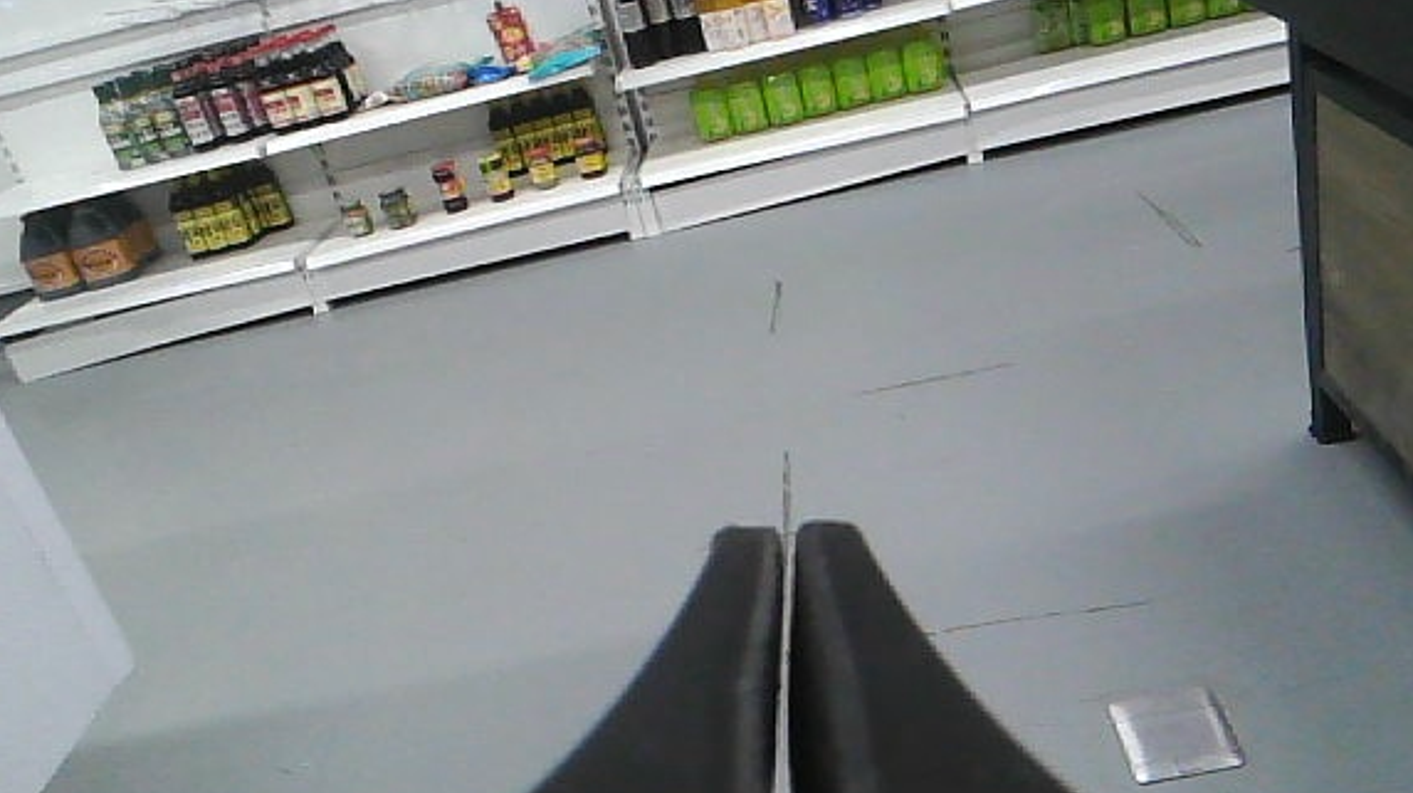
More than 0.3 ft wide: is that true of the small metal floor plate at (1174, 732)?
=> yes
